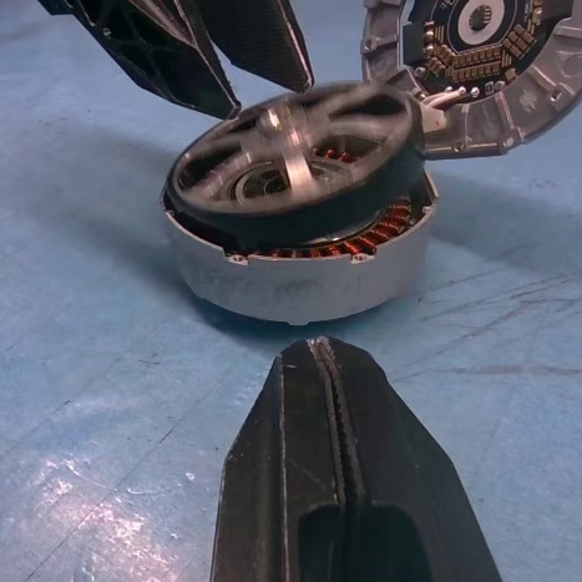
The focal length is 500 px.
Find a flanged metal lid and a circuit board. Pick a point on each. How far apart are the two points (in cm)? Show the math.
Flanged metal lid: pixel (527, 59), depth ≈ 16.0 cm
Circuit board: pixel (471, 44), depth ≈ 17.3 cm
Offset across the image ≈ 1.7 cm
Depth offset = 17.3 − 16.0 = 1.3 cm
Total distance = √(offset across the image² + depth offset²) = √(1.7² + 1.3²) = 2.1 cm
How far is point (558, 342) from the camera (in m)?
0.16
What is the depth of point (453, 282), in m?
0.18
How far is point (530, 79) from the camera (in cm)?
15.7
